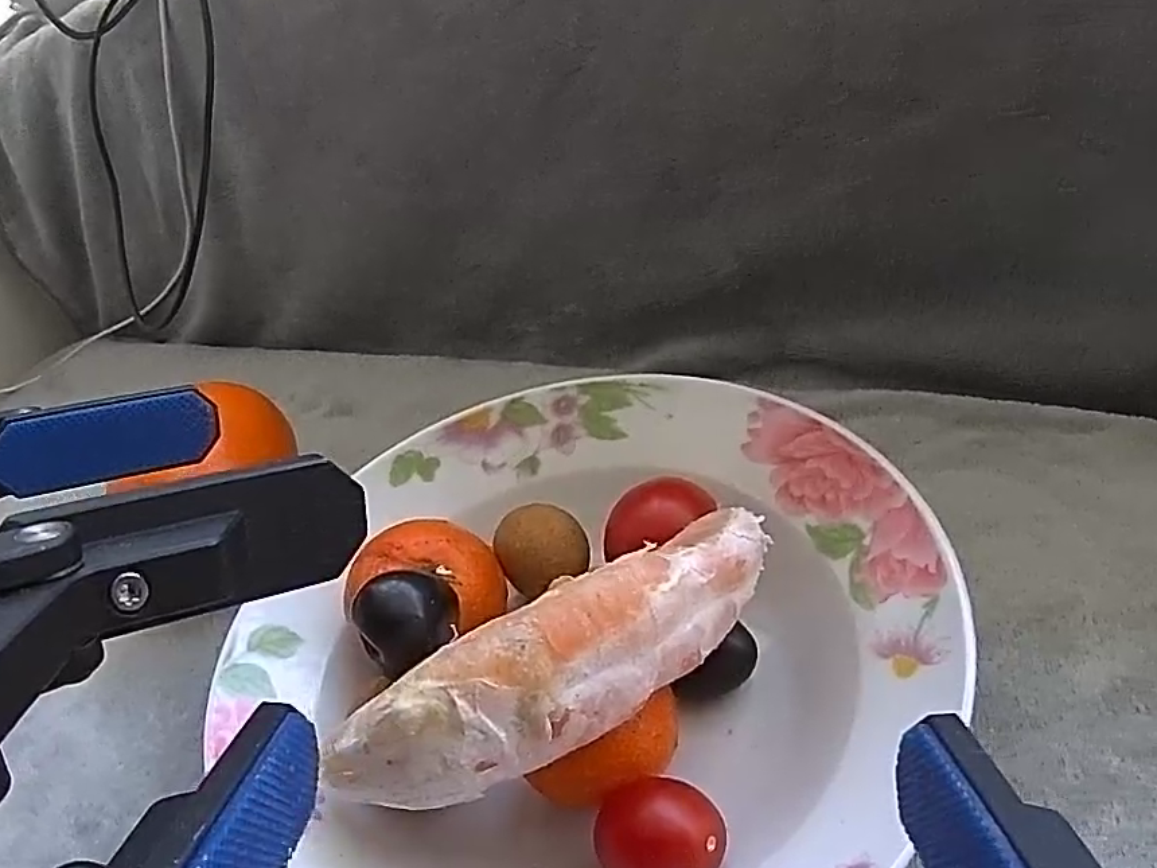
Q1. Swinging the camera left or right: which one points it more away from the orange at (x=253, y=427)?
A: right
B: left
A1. A

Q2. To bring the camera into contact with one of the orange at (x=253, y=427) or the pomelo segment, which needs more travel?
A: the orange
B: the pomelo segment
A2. A

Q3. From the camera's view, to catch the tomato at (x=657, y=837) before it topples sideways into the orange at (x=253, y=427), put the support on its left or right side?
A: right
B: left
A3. B

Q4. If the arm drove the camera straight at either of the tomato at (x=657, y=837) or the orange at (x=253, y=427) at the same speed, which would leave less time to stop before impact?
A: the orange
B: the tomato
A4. B

